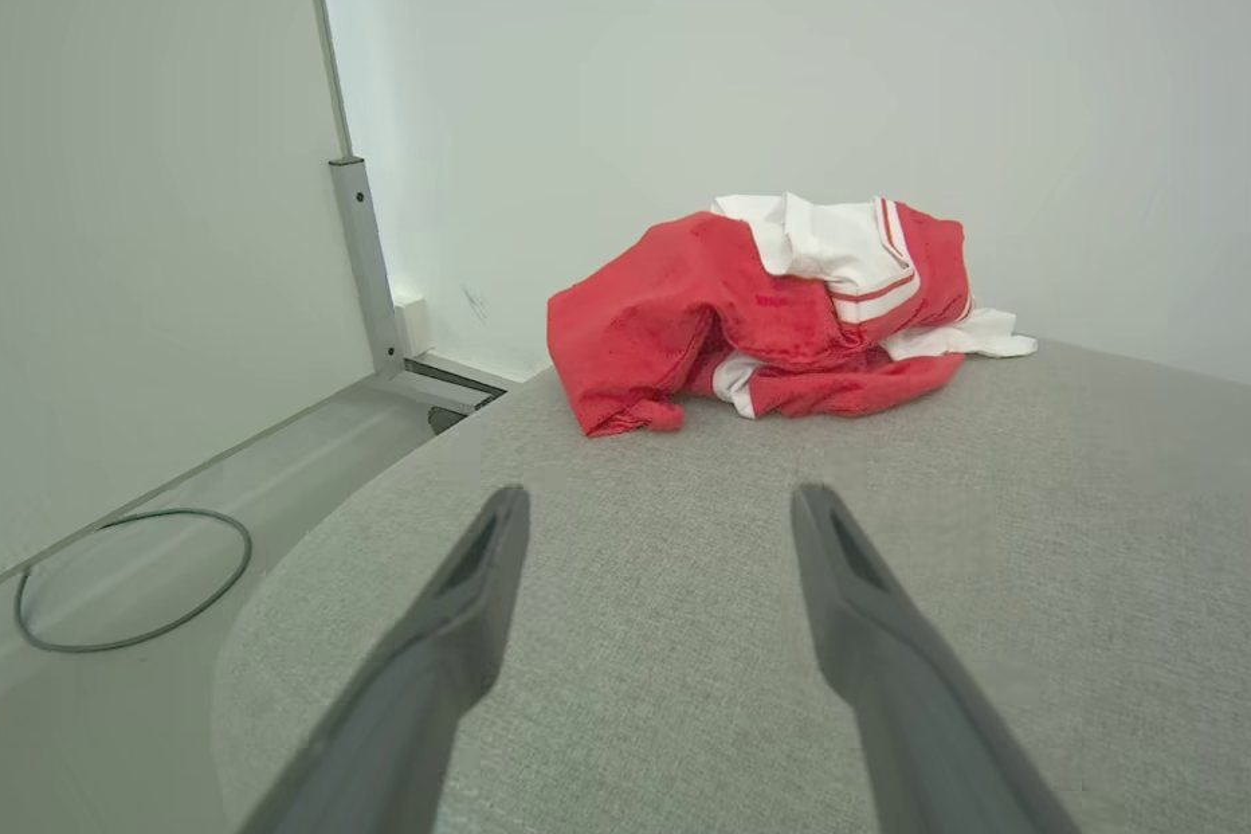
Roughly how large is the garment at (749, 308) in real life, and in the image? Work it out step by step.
True size: about 26.6 cm
Edges: (548, 325), (969, 291)
Apparent size = sqrt((969 - 548)^2 + (325 - 291)^2) = 422 px
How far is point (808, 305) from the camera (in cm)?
34.7
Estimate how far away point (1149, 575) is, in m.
0.259
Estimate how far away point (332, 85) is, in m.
0.831
